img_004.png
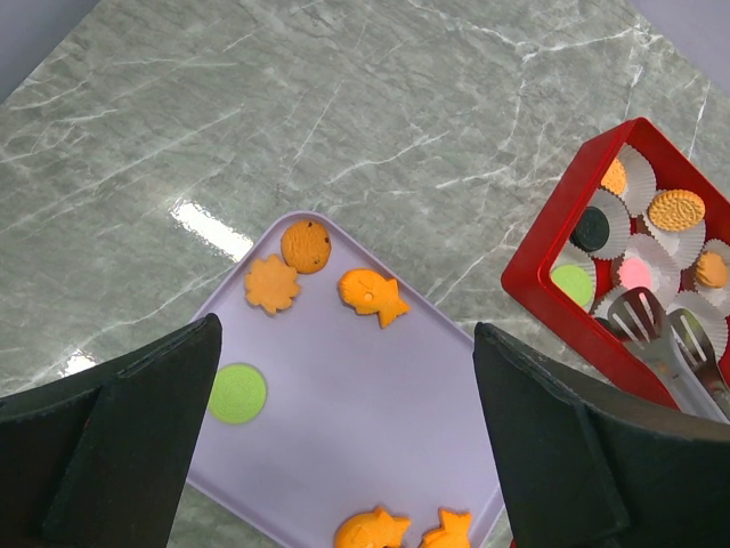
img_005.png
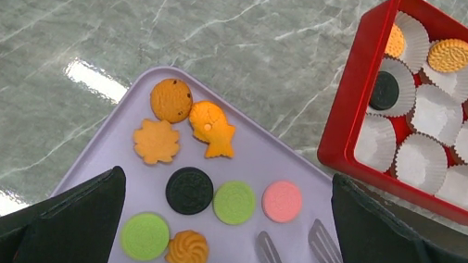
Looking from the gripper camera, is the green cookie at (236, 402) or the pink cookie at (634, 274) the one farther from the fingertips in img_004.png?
pink cookie
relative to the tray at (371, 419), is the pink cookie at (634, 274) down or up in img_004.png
up
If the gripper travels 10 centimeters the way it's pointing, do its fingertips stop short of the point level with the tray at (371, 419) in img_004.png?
no
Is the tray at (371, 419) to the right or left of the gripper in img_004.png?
right
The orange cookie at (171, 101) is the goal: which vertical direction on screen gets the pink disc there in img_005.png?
up
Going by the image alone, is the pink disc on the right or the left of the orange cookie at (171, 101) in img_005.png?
right
